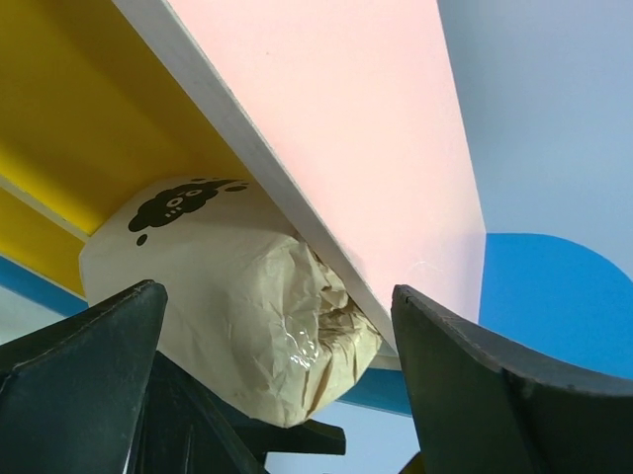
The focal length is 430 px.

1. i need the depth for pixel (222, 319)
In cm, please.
Approximately 15.3 centimetres.
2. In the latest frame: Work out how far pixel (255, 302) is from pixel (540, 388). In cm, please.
Approximately 10.0 centimetres.
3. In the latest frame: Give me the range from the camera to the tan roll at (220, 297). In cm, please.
That's 15.3 centimetres.
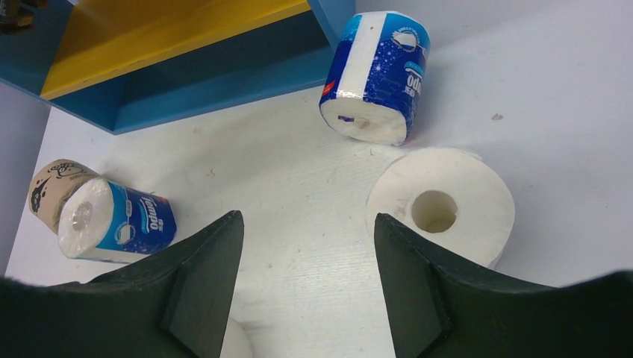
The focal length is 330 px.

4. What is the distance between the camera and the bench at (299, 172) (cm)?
Somewhere near 44.5 centimetres.
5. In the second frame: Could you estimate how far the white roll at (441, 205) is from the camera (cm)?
Approximately 28.0 centimetres.
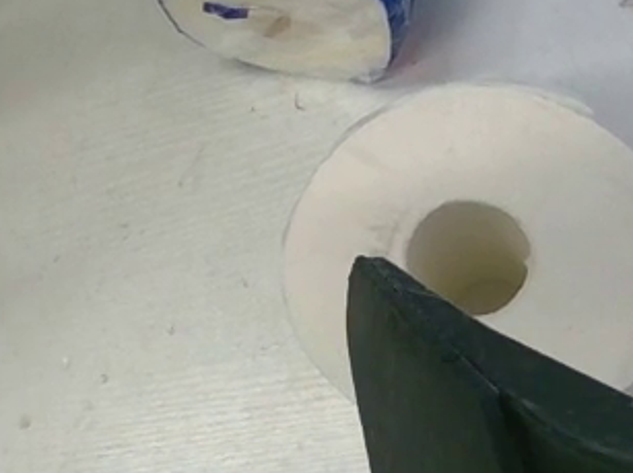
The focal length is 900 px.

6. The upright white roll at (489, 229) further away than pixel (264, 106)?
No
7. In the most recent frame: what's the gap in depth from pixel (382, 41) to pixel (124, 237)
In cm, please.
It's 5.5 centimetres deeper.
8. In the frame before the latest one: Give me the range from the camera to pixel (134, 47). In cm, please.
Its depth is about 45.5 centimetres.
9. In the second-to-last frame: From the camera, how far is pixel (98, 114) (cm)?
62.1 centimetres from the camera.
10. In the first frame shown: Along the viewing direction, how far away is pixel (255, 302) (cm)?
14.7 centimetres.
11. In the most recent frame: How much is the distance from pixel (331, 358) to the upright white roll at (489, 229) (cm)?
Straight line: 6.4 centimetres.
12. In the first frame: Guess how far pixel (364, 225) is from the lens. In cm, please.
About 16.6 centimetres from the camera.
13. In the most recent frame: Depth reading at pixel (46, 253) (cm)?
Its depth is about 42.5 centimetres.
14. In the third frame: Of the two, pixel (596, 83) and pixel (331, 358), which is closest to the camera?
The nearer one is pixel (331, 358).
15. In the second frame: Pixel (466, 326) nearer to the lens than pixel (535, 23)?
Yes
